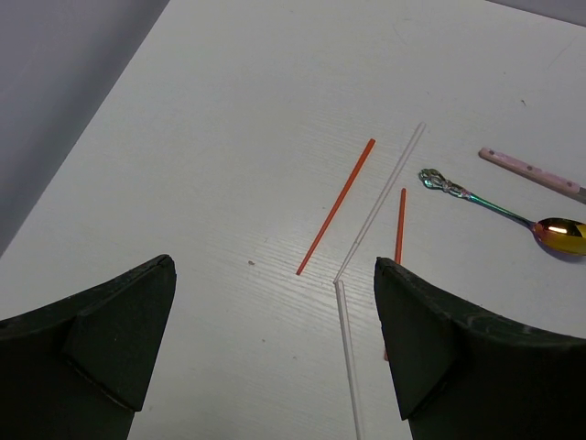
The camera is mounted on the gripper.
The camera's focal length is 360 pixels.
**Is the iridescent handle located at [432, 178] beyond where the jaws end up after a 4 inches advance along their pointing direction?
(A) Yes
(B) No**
(A) Yes

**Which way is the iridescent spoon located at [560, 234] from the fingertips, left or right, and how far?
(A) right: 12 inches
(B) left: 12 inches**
(A) right: 12 inches

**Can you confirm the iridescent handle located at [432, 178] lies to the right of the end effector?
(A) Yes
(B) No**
(A) Yes

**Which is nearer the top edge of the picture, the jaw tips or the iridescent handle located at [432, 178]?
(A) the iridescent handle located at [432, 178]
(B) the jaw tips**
(A) the iridescent handle located at [432, 178]

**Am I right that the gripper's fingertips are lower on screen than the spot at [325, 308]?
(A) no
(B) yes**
(A) no

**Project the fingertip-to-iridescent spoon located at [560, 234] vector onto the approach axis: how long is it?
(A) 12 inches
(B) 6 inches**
(B) 6 inches

